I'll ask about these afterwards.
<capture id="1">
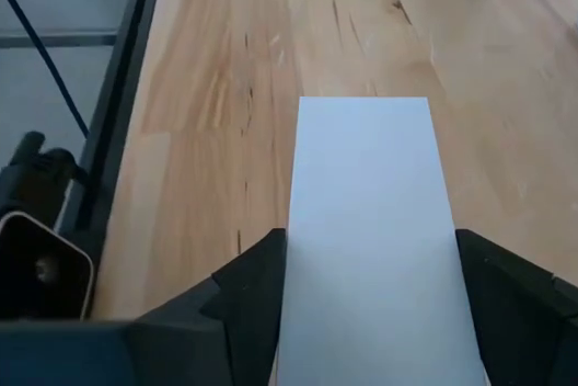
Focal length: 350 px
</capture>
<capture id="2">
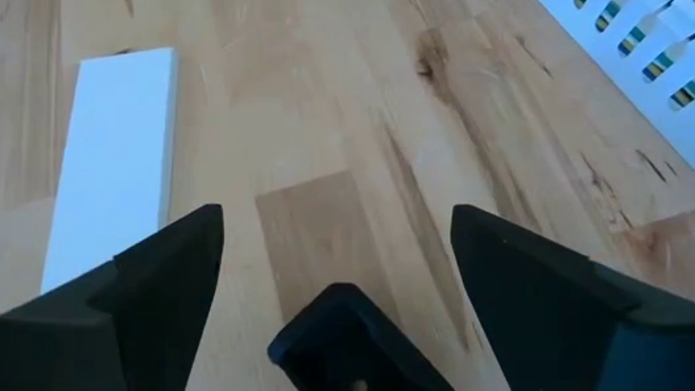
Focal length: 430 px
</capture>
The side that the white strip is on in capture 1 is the right.
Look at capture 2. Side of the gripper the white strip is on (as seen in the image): left
